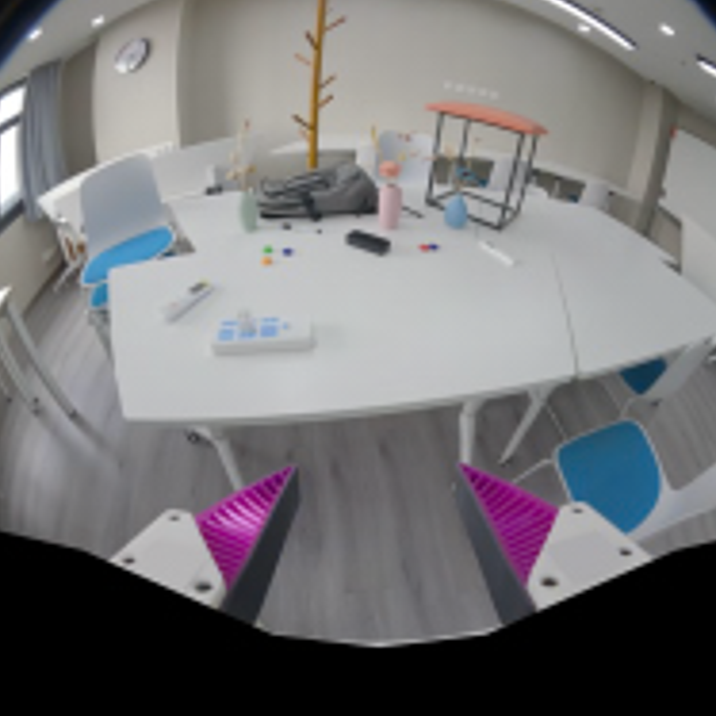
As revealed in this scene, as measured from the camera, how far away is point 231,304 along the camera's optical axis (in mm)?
769

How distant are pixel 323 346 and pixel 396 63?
3035 millimetres

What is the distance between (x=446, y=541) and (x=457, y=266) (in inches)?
39.59

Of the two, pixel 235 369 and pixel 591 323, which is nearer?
pixel 235 369

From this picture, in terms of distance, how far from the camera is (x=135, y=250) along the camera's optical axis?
110.4cm

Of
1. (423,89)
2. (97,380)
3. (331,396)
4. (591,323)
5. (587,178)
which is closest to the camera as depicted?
(331,396)

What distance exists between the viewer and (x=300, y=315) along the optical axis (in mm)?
697

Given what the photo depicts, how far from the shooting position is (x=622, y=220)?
3.412 metres

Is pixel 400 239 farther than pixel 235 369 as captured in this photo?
Yes

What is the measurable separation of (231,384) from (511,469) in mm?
1277

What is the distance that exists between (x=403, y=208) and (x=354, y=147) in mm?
1498

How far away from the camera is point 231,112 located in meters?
2.307

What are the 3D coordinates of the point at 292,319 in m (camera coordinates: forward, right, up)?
(0.687, -0.136, 0.079)

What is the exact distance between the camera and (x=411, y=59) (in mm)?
2086

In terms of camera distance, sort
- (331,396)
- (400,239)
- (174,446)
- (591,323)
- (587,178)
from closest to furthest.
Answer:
1. (331,396)
2. (591,323)
3. (400,239)
4. (174,446)
5. (587,178)

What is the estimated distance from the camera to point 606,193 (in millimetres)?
2542

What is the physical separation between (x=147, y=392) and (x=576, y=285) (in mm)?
1239

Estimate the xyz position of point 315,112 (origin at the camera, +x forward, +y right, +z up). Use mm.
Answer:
(1329, -233, 1212)

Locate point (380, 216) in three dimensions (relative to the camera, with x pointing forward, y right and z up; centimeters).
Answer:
(107.4, 7.4, 48.4)

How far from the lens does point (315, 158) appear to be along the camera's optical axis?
1531 mm

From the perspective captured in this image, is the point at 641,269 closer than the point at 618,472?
No

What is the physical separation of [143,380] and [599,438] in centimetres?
131.9

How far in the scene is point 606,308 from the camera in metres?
0.841
